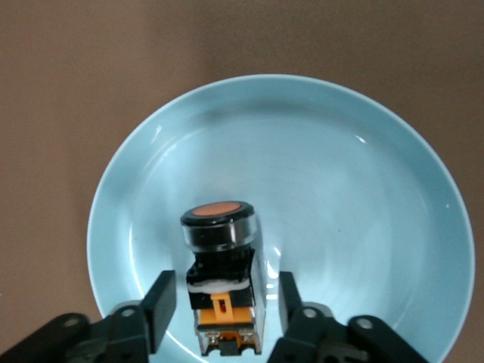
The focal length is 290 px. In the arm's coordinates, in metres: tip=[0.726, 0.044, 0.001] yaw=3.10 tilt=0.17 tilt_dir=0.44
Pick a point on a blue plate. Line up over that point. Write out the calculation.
Blue plate: at (363, 189)
Going straight down, the gripper lands at: (226, 295)
Offset right in the image ≈ 0.070 m
Offset up in the image ≈ 0.062 m
Image right, in the arm's axes = (cos(yaw), sin(yaw)) = (cos(3.10), sin(3.10)) = (-0.999, 0.042)
Image up, in the arm's axes = (-sin(yaw), cos(yaw)) = (-0.042, -0.999)
Move = offset right × image right + offset up × image up = 0.070 × (-0.999, 0.042) + 0.062 × (-0.042, -0.999) = (-0.073, -0.059) m
Goal = tip + move = (0.726, 0.044) + (-0.073, -0.059) = (0.653, -0.015) m
Distance to move = √((-0.073)² + (-0.059)²) = 0.094 m
Lined up before moving (within 0.02 m)? 0.094 ≥ 0.02, so no
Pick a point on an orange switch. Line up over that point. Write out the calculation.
Orange switch: at (220, 283)
Going straight down, the gripper lands at: (226, 295)
Offset right in the image ≈ 0.006 m (measured parallel to the ground, though from here the point appears left of the landing spot)
Offset up in the image ≈ 0.026 m
Image right, in the arm's axes = (cos(yaw), sin(yaw)) = (cos(3.10), sin(3.10)) = (-0.999, 0.042)
Image up, in the arm's axes = (-sin(yaw), cos(yaw)) = (-0.042, -0.999)
Move = offset right × image right + offset up × image up = 0.006 × (-0.999, 0.042) + 0.026 × (-0.042, -0.999) = (-0.007, -0.026) m
Goal = tip + move = (0.726, 0.044) + (-0.007, -0.026) = (0.719, 0.018) m
Distance to move = √((-0.007)² + (-0.026)²) = 0.027 m
Lined up before moving (within 0.02 m)? 0.027 ≥ 0.02, so no
